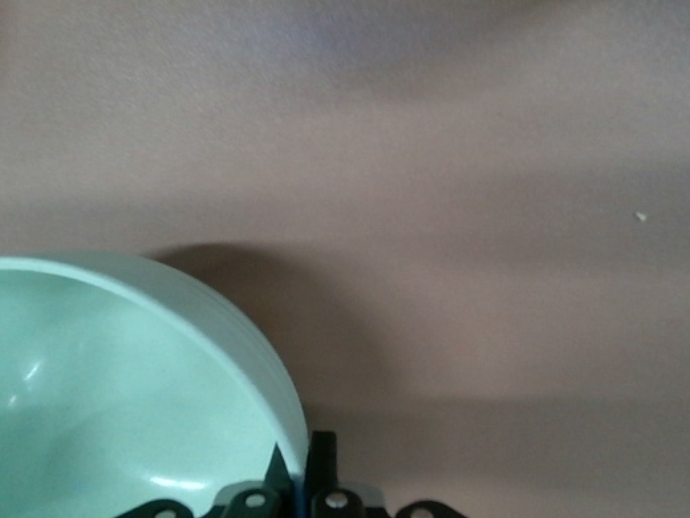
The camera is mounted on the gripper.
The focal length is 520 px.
The estimated depth of the bowl at pixel <77, 395> from the camera is 17.8 cm.
Measured in 3D, the distance from the spot at pixel <45, 397> to the spot at pixel <637, 441> is 20.0 cm.
The range from the camera to the spot at pixel <637, 441> is 16.6 cm.
From where the picture was taken, the spot at pixel <304, 239> is about 17.0 cm away.
Measured in 3D, the distance from the spot at pixel <13, 80> to the bowl at pixel <77, 395> is 11.1 cm.
In the real scene, the spot at pixel <405, 187> and the spot at pixel <304, 239> are separated by 3.7 cm, point to point.
